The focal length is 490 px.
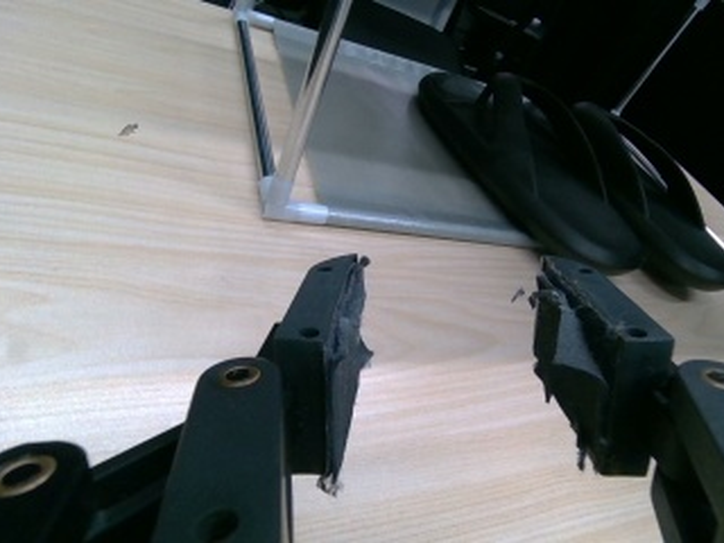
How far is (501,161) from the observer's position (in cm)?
34.9

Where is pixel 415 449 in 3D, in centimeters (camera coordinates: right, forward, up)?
(2.3, 20.6, -7.5)

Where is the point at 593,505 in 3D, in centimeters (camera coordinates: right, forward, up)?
(10.6, 21.5, -10.8)

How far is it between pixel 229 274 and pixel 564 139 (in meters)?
0.310

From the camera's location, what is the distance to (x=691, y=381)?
6.4 cm

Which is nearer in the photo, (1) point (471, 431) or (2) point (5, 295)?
(2) point (5, 295)

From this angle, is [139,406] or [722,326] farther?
[722,326]

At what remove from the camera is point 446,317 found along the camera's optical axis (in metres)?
0.268

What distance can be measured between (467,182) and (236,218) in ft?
0.619

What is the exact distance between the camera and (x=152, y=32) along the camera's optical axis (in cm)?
36.8

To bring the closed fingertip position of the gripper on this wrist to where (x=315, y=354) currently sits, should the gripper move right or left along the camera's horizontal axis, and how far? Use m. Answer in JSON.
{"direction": "left", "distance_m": 0.027}

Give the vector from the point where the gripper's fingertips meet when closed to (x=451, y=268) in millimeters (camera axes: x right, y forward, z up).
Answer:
(35, 191, 9)

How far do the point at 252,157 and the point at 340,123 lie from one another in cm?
9.1

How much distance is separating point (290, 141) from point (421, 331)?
0.382 feet

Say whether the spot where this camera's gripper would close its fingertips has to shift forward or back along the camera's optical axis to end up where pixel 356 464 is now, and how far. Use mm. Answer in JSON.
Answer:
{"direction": "forward", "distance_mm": 81}

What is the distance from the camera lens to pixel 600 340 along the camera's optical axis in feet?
0.255

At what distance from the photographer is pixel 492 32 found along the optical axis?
1.939 metres

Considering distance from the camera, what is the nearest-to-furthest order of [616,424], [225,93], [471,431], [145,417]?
[616,424] → [145,417] → [471,431] → [225,93]

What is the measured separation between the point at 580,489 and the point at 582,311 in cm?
17.6

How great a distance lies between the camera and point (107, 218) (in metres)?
0.235

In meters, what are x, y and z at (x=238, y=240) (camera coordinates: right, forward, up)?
(-0.061, 0.253, 0.015)

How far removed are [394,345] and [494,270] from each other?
111 mm

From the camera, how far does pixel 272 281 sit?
0.795ft

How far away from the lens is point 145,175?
263 mm

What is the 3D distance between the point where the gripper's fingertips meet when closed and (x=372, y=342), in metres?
0.131

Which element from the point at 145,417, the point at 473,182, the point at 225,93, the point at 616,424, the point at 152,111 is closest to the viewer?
the point at 616,424

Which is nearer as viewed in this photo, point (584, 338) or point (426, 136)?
point (584, 338)
